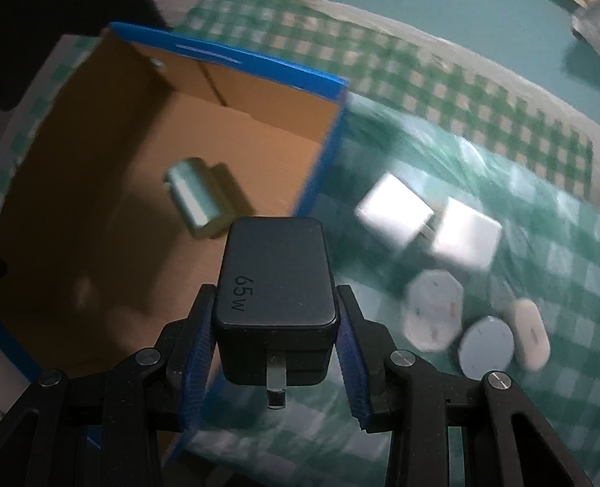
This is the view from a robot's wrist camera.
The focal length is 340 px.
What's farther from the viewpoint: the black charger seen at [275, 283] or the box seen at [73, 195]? the box
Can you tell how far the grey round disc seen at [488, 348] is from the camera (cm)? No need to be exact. around 24 cm
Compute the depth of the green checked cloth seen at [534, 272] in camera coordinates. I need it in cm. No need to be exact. around 27 cm
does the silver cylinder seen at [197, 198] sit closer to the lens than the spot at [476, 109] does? yes
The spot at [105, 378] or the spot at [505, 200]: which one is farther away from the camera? the spot at [505, 200]
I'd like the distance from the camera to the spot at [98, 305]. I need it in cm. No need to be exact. around 29 cm
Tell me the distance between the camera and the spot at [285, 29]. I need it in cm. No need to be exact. around 69 cm
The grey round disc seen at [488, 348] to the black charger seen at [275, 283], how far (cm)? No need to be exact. around 23 cm
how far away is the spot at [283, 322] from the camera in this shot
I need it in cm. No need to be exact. around 9 cm
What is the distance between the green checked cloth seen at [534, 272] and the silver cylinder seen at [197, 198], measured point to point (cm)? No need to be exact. around 33 cm
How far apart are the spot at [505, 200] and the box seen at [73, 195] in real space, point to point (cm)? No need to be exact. around 43 cm
